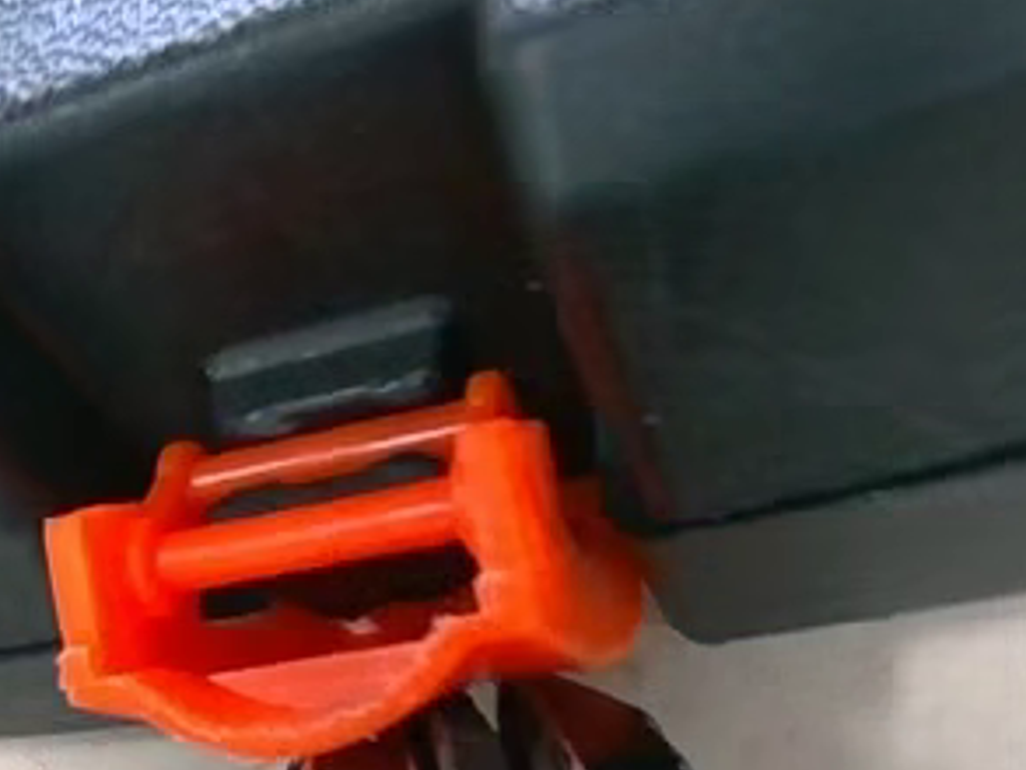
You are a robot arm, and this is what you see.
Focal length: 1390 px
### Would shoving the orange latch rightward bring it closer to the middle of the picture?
Yes.

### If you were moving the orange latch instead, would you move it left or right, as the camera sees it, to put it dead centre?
Right.

